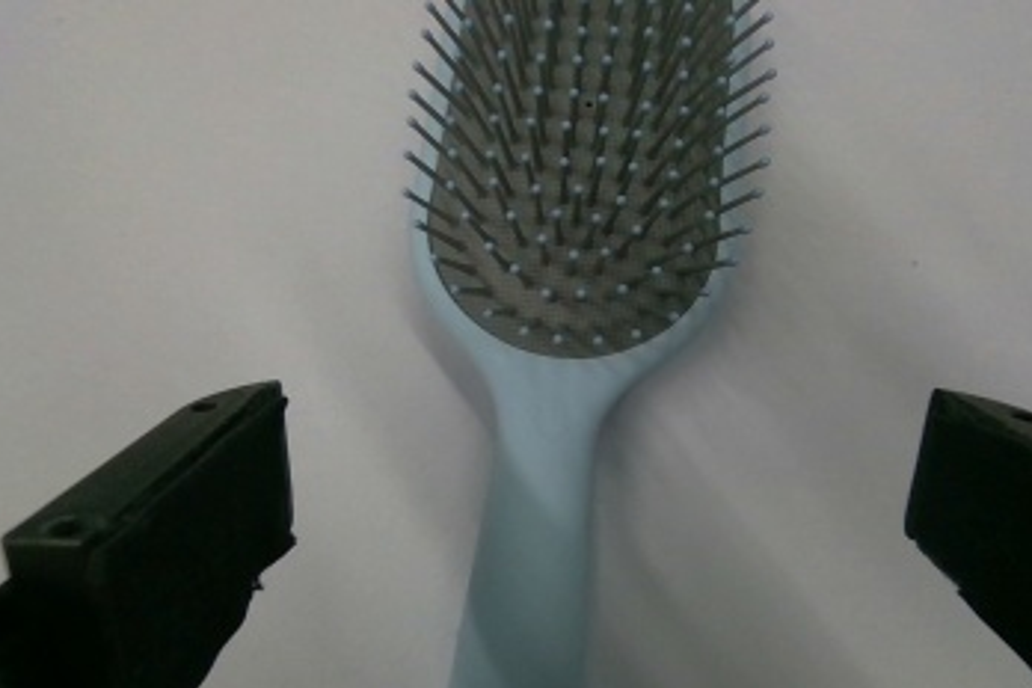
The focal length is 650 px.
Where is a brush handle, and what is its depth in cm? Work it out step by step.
Position in the image: (517, 674)
Opposite edges: (476, 555), (591, 565)
Span in the image = sqrt((591 - 476)**2 + (565 - 555)**2) = 115 px
True span ~ 2.3 cm
Distance = focal length * true span / span in the image = 650 * 2.3 / 115 = 13.0 cm
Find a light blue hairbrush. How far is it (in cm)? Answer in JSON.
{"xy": [582, 170], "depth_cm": 13.0}
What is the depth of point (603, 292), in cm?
12.9
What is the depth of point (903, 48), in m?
0.161
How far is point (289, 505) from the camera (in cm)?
8.9
